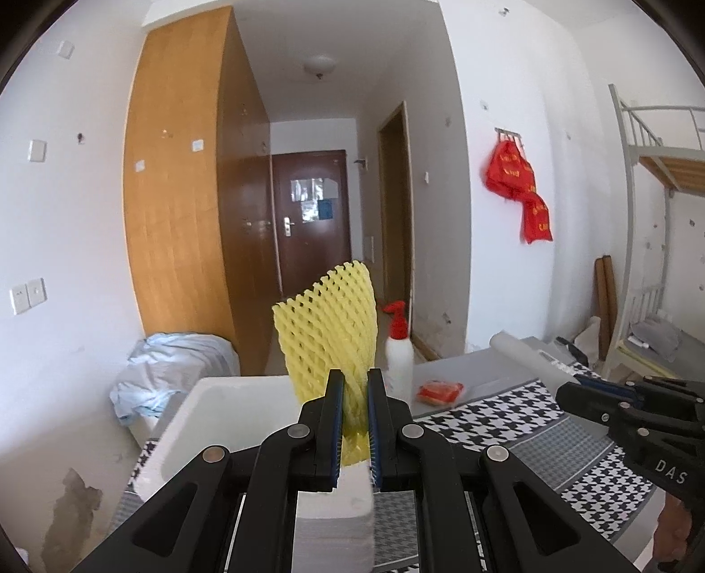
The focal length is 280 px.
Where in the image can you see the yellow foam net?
(331,326)

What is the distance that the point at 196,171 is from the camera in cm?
113.6

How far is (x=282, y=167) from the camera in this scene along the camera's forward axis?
3.521 metres

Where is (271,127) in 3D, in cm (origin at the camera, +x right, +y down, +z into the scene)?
(-114.6, -227.7, 334.7)

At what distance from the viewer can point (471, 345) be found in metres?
1.512

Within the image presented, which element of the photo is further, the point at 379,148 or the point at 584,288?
the point at 379,148

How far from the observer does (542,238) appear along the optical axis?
135.0 centimetres

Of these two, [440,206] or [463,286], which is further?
[440,206]

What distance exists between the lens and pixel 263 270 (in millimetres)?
2566

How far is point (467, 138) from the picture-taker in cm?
122.6

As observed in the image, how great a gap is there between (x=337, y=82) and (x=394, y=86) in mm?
733

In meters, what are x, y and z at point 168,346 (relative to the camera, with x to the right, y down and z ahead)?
(-0.958, 0.295, 1.180)

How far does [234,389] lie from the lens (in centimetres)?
26.7

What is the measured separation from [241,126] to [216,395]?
6.576ft

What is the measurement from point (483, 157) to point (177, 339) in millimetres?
1907

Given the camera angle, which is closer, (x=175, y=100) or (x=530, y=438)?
(x=530, y=438)

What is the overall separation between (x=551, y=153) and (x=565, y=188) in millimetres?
270

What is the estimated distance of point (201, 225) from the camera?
120.7 centimetres
